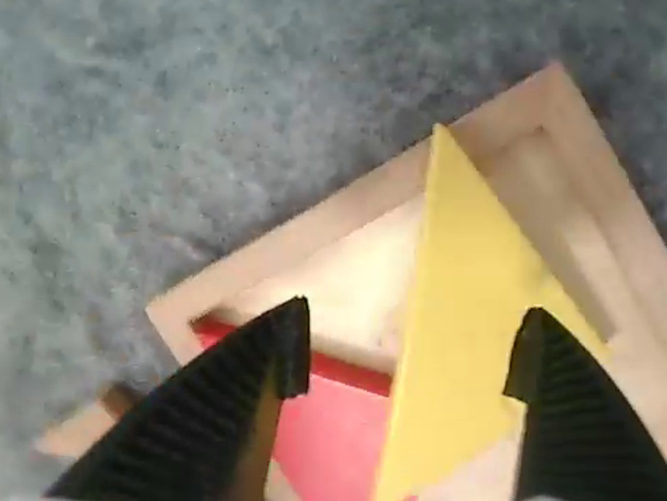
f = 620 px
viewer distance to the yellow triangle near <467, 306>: 6 in
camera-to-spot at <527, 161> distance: 6 in
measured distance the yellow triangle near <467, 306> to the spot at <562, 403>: 2 in
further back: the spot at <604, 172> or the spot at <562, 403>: The spot at <604, 172>
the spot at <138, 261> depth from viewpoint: 7 in
